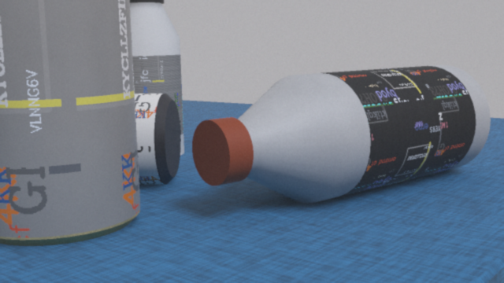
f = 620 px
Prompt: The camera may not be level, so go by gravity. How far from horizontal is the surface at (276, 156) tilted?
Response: 82 deg.

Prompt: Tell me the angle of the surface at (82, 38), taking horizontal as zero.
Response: 90 deg.

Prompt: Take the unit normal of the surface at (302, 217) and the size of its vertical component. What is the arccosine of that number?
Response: 0 deg.

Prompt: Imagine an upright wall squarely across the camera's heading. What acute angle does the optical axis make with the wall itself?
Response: 81 deg.

